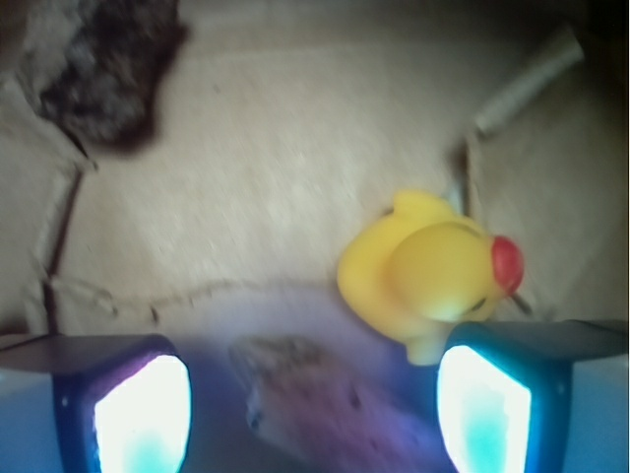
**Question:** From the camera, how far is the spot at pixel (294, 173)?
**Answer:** approximately 8.2 cm

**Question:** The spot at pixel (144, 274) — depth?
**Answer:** approximately 8.0 cm

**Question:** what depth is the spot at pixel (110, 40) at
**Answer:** approximately 6.4 cm

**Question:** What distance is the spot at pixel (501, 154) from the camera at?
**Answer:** approximately 7.6 cm

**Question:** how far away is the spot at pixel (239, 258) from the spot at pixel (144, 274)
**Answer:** approximately 2.5 cm

